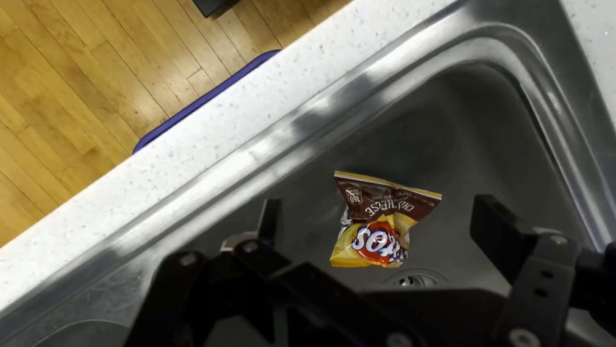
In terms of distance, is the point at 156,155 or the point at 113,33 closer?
the point at 156,155

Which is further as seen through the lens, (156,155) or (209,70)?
(209,70)

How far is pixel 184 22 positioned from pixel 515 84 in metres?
0.988

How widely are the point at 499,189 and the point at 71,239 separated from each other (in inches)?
17.39

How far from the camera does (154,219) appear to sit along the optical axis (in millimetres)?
272

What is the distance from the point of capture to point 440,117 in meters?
0.403

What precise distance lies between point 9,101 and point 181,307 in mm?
1312

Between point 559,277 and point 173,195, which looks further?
point 173,195

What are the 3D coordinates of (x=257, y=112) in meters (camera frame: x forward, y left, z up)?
(0.261, 0.040, 0.043)

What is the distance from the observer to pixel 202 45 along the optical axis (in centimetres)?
104.8

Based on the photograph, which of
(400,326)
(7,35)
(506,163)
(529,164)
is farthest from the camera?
(7,35)

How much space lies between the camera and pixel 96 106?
3.513ft

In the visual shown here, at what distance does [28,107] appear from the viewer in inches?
41.54

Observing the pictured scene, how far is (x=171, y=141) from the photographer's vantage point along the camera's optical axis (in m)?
0.262

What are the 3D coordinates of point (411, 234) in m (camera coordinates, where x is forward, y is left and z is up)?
(0.448, -0.128, -0.083)

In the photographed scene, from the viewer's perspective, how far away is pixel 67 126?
1.079 meters

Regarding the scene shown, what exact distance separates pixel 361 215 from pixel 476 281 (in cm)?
22.0

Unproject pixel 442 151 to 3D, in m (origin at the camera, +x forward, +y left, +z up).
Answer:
(0.417, -0.156, 0.021)

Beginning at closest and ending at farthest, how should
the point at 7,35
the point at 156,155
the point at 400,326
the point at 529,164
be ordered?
the point at 400,326
the point at 156,155
the point at 529,164
the point at 7,35

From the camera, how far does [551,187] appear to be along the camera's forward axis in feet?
1.045

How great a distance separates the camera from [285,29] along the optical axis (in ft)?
3.463

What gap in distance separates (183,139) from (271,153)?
6.6 centimetres

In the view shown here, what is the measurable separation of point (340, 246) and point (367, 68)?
0.211 m
